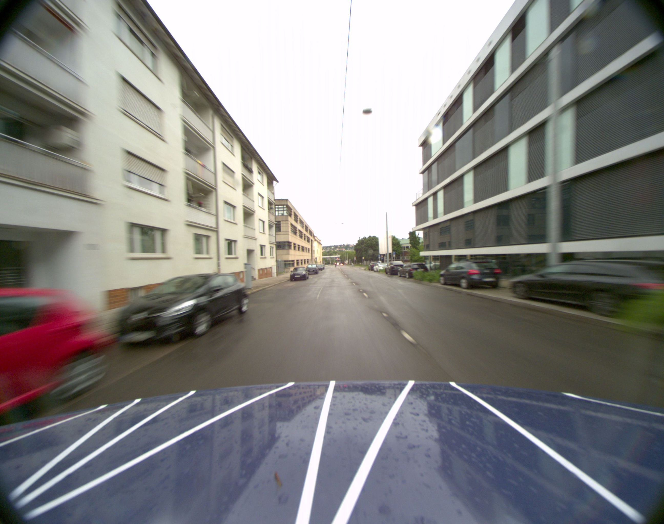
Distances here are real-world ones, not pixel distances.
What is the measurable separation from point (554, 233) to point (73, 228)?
17.1 m

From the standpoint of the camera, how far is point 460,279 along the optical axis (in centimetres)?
1260

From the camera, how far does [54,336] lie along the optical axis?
2816 mm

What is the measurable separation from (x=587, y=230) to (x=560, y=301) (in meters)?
6.59

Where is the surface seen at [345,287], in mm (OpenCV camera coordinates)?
(816, 1544, 15627)

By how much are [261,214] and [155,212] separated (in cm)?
1503

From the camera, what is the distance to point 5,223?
553 centimetres

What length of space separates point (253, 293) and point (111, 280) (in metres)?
6.70

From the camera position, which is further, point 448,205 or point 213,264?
point 448,205

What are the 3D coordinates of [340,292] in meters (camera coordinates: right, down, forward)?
(0.41, 1.58, 13.33)

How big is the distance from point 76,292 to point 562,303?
14780 mm

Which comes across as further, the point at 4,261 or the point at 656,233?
the point at 656,233

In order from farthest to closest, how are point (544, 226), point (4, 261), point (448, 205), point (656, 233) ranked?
point (448, 205) > point (544, 226) > point (656, 233) > point (4, 261)

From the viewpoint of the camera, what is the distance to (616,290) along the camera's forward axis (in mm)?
5645

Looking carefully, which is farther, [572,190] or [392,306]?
[572,190]

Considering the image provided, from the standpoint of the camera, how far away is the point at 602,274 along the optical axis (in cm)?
612

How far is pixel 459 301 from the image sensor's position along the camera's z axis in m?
9.24

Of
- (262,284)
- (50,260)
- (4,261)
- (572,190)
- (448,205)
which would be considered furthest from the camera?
(448,205)

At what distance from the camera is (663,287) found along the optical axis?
484 centimetres

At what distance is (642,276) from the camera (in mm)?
5363

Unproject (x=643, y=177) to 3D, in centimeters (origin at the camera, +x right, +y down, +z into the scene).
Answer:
(1169, -329, 877)

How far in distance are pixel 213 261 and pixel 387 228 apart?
1227 inches

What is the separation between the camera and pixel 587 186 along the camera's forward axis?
10783 millimetres
